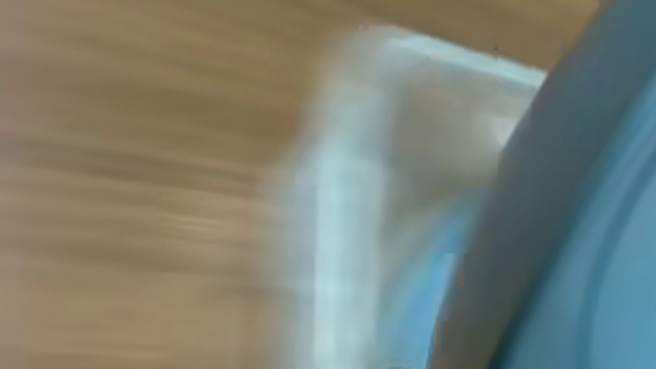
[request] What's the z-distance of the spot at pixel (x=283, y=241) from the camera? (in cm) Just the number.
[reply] 38.3
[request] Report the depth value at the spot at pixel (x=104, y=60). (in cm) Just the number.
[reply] 37.3
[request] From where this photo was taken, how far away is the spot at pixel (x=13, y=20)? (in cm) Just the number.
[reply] 36.2
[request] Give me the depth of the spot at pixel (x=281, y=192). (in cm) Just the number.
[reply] 39.0
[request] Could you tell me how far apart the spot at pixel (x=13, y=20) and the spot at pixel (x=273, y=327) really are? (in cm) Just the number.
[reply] 20.2
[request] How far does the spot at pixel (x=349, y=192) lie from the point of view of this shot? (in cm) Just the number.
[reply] 40.4
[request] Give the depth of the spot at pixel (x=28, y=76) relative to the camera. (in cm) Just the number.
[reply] 35.8
